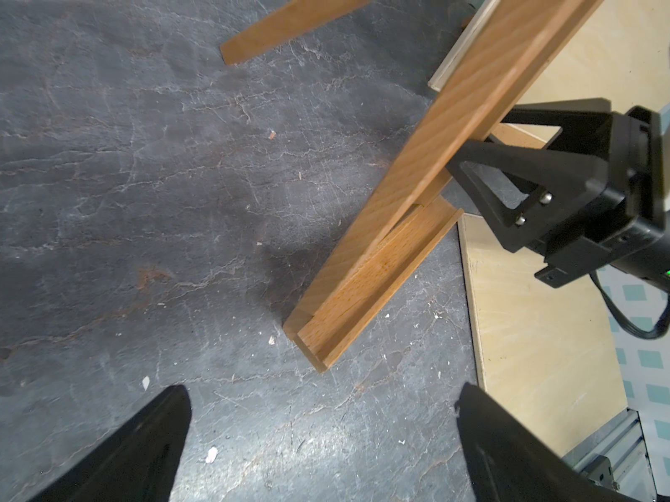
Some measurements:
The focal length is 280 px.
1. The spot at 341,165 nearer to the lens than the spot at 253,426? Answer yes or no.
no
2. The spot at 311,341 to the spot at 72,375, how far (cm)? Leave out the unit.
12.8
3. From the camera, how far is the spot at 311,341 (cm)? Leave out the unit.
17.4
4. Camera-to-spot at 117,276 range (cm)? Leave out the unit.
15.8
